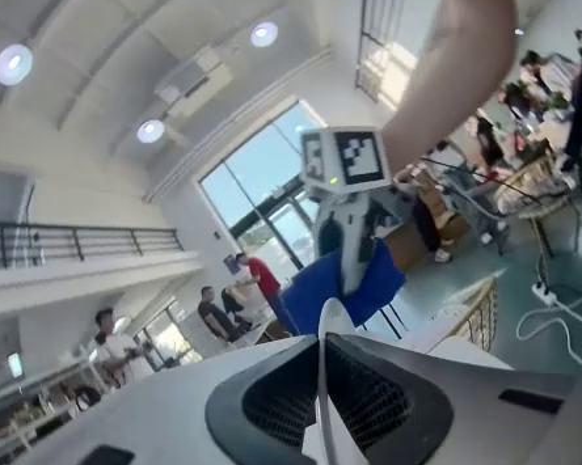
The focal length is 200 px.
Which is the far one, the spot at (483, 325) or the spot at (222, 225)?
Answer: spot at (222, 225)
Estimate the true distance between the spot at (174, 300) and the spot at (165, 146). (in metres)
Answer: 4.39
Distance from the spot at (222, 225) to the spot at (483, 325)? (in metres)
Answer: 5.08
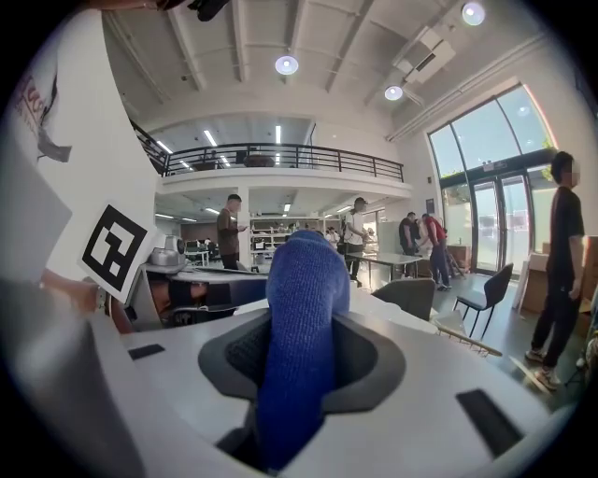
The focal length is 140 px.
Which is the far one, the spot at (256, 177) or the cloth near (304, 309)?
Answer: spot at (256, 177)
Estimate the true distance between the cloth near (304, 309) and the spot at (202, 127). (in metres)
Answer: 7.54
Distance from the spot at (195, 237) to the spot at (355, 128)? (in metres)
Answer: 8.96
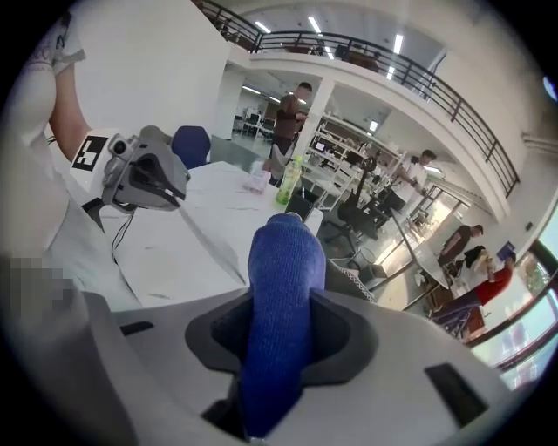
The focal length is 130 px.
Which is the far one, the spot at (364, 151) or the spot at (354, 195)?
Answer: spot at (364, 151)
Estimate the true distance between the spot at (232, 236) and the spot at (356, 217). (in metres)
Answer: 1.53
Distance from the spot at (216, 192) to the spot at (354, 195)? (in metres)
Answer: 1.54
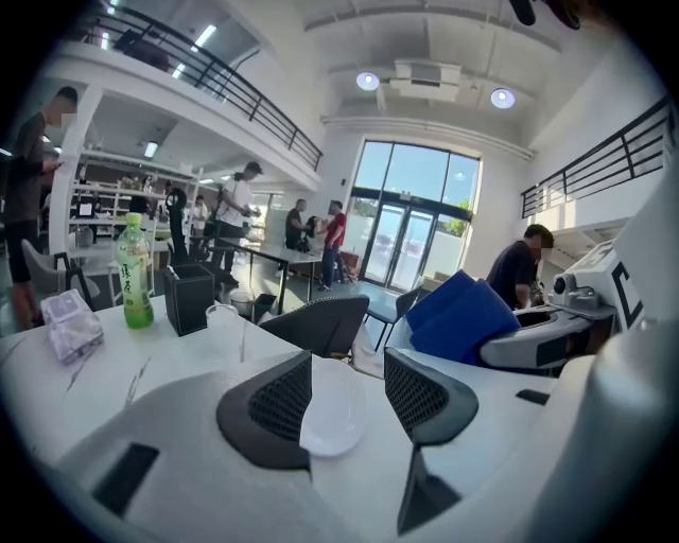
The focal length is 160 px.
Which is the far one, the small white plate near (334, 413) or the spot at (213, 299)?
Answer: spot at (213, 299)
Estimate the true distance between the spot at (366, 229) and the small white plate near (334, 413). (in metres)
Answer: 4.67
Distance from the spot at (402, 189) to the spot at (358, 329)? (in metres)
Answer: 4.65
